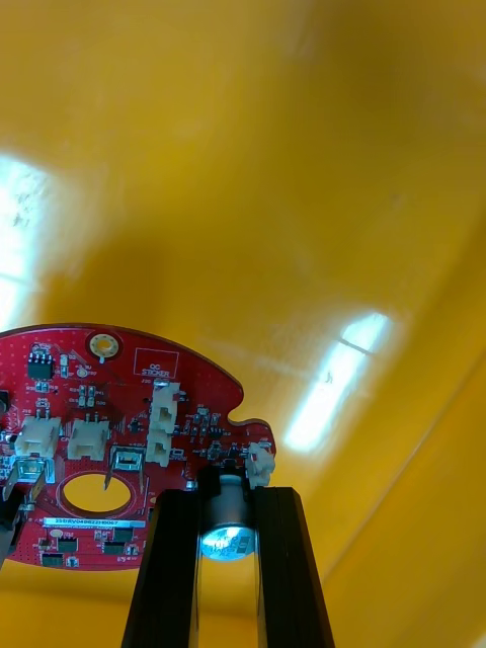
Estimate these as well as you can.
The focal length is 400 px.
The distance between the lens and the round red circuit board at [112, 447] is 0.111 m.
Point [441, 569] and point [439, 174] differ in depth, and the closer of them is point [439, 174].
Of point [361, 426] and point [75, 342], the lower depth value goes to point [75, 342].
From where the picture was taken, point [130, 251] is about 0.133 m away.
